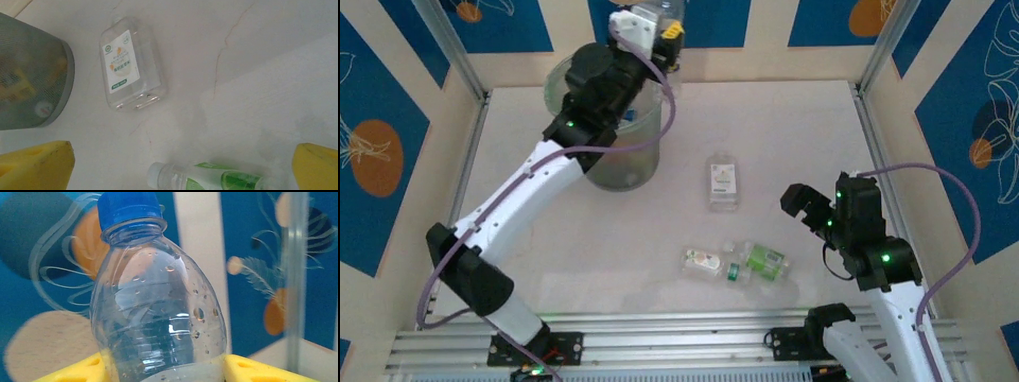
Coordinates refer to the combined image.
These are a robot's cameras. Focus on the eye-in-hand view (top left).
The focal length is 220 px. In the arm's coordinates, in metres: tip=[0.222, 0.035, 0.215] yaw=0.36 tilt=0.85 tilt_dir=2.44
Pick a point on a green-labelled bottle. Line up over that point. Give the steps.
Green-labelled bottle: pixel (220, 186)
Spot straight below the gripper: (263, 137)
Error right in the image ≈ -0.037 m
Error up in the image ≈ -0.048 m
Image right, in the arm's axes = (cos(yaw), sin(yaw)) = (cos(0.36), sin(0.36)) = (0.936, 0.352)
Image up, in the arm's axes = (-sin(yaw), cos(yaw)) = (-0.352, 0.936)
Move = error right · image right + error up · image up = -0.037 · (0.936, 0.352) + (-0.048) · (-0.352, 0.936) = (-0.018, -0.058) m
New position = tip + move = (0.222, 0.035) + (-0.018, -0.058) = (0.204, -0.023) m
Length of the move = √((-0.018)² + (-0.058)²) = 0.061 m
Already lined up (within 0.02 m)? 0.061 ≥ 0.02, so no
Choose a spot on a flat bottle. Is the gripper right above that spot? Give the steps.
Flat bottle: pixel (129, 70)
Spot straight below the gripper: (263, 137)
Error right in the image ≈ -0.173 m
Error up in the image ≈ 0.093 m
Image right, in the arm's axes = (cos(yaw), sin(yaw)) = (cos(0.36), sin(0.36)) = (0.936, 0.352)
Image up, in the arm's axes = (-sin(yaw), cos(yaw)) = (-0.352, 0.936)
Move = error right · image right + error up · image up = -0.173 · (0.936, 0.352) + 0.093 · (-0.352, 0.936) = (-0.195, 0.026) m
New position = tip + move = (0.222, 0.035) + (-0.195, 0.026) = (0.027, 0.061) m
Length of the move = √((-0.195)² + 0.026²) = 0.197 m
Lined up (within 0.02 m)? 0.197 ≥ 0.02, so no
